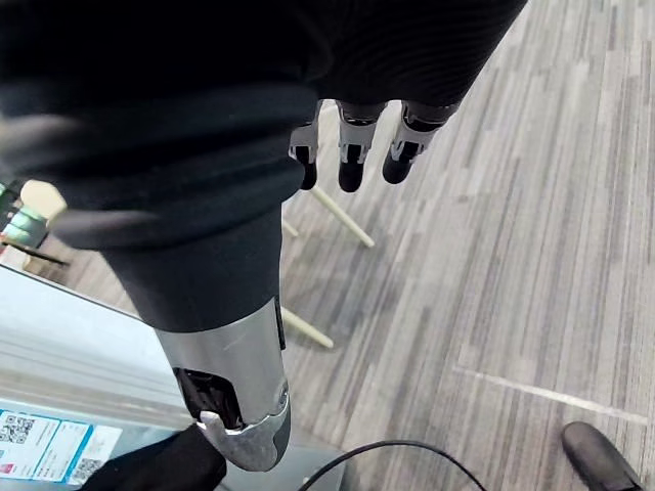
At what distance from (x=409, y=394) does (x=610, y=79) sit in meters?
1.021

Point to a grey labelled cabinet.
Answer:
[92, 359]

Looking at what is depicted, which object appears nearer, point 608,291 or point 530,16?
point 608,291

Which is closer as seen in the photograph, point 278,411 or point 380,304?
point 278,411

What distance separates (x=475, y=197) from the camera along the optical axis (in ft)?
2.963

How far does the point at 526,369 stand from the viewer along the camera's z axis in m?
0.620

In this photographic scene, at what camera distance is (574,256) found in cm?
67.8

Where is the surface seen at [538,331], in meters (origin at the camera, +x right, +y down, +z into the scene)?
(0.455, 0.156, 0.641)

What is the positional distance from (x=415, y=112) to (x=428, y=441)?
71.7 centimetres

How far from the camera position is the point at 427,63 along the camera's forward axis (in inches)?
3.27

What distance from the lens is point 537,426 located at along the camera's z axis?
0.567 meters

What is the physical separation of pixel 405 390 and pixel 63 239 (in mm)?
789

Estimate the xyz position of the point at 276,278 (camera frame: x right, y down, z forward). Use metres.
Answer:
(-0.011, 0.006, 0.081)

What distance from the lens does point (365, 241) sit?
1.027m

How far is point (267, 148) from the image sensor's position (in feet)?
0.200

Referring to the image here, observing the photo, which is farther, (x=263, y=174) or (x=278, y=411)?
(x=278, y=411)

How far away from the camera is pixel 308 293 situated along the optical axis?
110.6 centimetres

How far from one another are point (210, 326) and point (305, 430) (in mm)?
881
